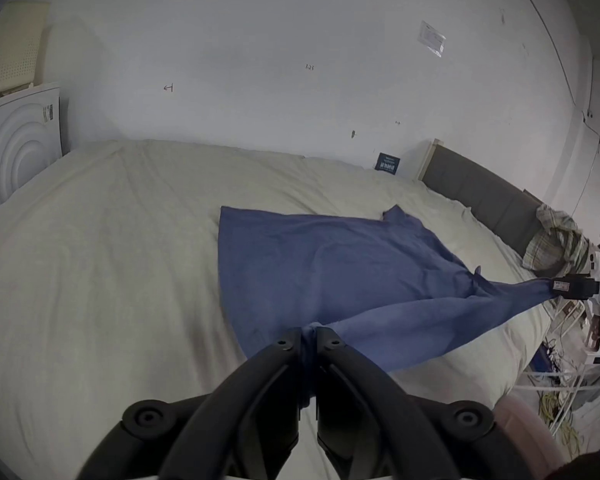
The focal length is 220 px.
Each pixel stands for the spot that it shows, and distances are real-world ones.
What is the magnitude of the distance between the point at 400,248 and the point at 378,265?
0.412 ft

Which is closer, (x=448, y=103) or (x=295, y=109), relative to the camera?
(x=295, y=109)

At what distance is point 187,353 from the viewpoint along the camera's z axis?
0.723 ft

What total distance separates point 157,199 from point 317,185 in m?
0.50

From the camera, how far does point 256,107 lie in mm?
906

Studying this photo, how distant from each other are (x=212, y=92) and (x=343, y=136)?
0.71 metres

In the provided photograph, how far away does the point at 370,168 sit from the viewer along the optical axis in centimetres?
126.8

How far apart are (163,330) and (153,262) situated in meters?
0.12

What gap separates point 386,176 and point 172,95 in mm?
1191

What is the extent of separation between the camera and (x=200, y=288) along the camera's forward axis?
0.30 m

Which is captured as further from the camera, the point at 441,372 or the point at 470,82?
the point at 470,82

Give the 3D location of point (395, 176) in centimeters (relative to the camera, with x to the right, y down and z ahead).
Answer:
(58.1, -38.5, 121.6)

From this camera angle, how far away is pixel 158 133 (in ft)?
2.75

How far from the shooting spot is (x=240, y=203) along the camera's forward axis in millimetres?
507

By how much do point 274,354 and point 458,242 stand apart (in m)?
0.84

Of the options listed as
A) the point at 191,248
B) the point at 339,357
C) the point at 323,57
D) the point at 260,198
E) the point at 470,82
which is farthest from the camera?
the point at 470,82

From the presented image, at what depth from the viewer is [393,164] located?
128.5cm

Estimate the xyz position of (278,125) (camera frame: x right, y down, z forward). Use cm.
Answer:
(-11.0, -56.5, 98.8)

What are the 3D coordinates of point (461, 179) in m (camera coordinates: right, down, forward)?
(0.916, -0.336, 0.994)

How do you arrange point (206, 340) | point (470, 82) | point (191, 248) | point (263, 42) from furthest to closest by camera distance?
point (470, 82) → point (263, 42) → point (191, 248) → point (206, 340)

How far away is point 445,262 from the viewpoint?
1.624 ft

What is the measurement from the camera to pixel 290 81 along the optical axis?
86.1 cm

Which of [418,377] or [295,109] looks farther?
[295,109]
